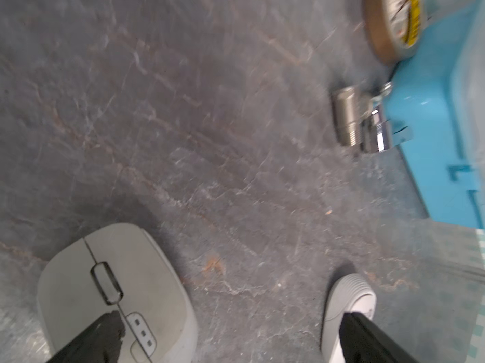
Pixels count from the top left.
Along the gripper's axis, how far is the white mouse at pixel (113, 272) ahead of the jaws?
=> 2.5 centimetres
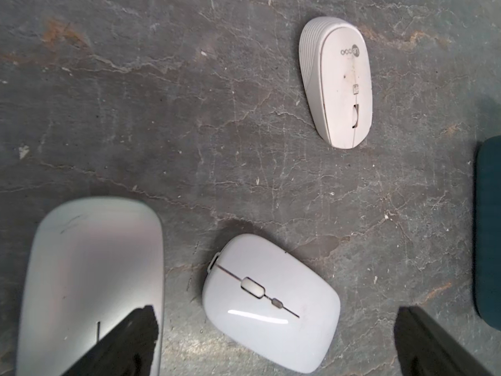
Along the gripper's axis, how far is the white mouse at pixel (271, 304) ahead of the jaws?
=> 5.3 centimetres
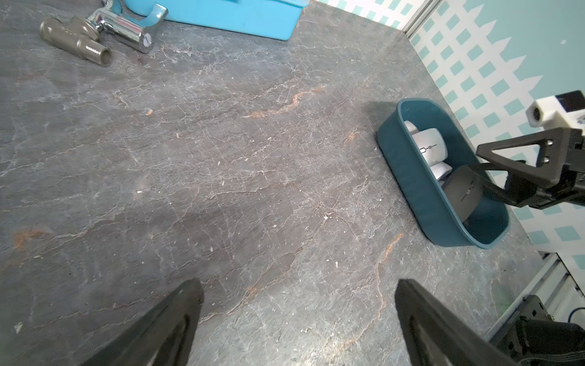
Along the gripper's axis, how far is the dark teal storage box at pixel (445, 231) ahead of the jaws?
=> 17.0 centimetres
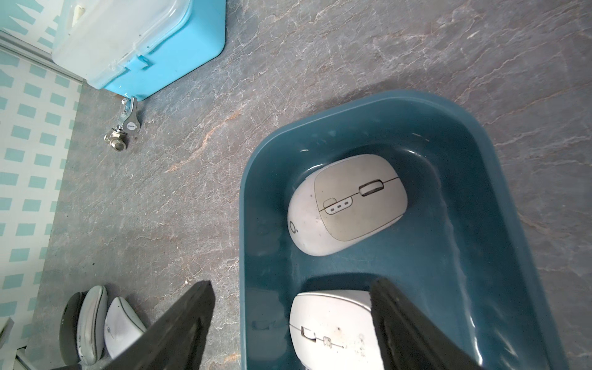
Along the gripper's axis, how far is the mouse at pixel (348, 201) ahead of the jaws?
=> 7.1 centimetres
